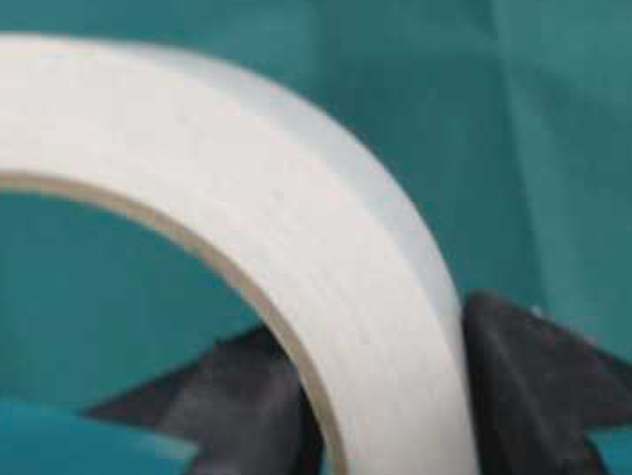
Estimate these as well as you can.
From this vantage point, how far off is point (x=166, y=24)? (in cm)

Its depth is about 38.0 centimetres.

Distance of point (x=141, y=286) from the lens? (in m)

I'd estimate 0.370 metres.

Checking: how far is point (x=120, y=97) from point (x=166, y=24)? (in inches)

Roughly 10.7 inches.

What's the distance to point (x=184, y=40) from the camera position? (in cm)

Around 38.0 centimetres.

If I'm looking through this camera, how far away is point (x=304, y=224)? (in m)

The depth is 0.118 metres.

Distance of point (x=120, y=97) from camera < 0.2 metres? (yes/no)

yes

